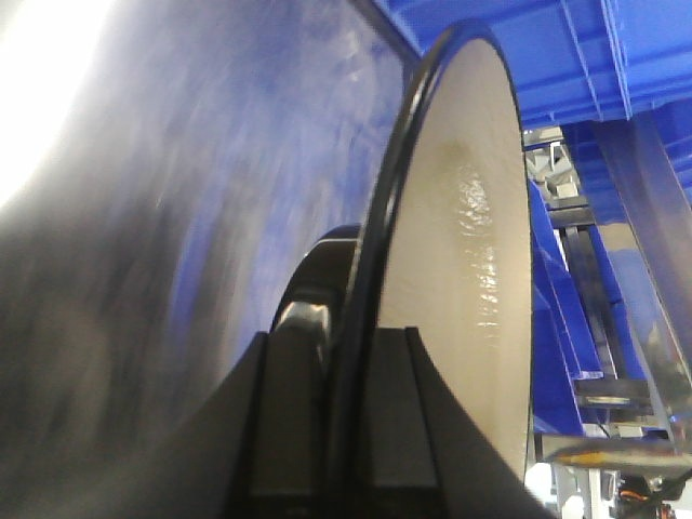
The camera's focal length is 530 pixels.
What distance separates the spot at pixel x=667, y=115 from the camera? 78.1 centimetres
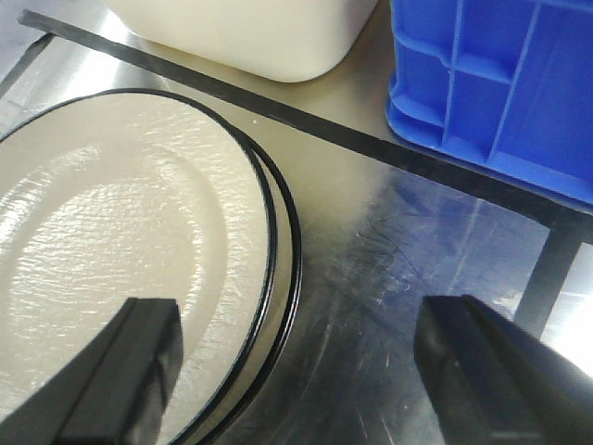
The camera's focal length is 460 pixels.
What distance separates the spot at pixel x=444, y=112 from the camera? 28.6 centimetres
